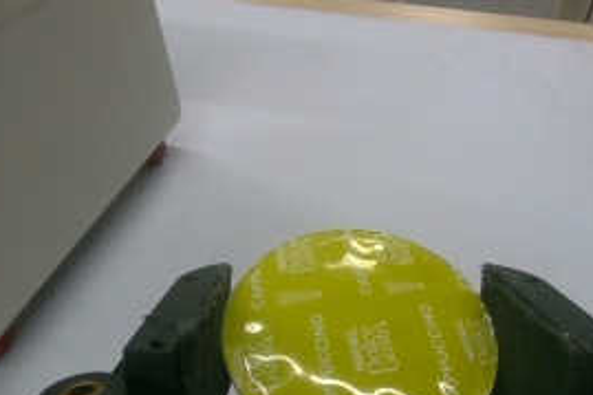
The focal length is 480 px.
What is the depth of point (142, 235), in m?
0.223
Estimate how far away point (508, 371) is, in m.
0.087
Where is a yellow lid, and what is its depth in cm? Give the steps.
Location: (360, 347)
Endpoints: (223, 346), (494, 346)
Apparent size = 494 - 223 = 271 px
Actual size ≈ 5.1 cm
Depth = focal length × actual size / apparent size = 480 × 5.1 / 271 = 9.0 cm
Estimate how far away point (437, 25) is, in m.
0.361
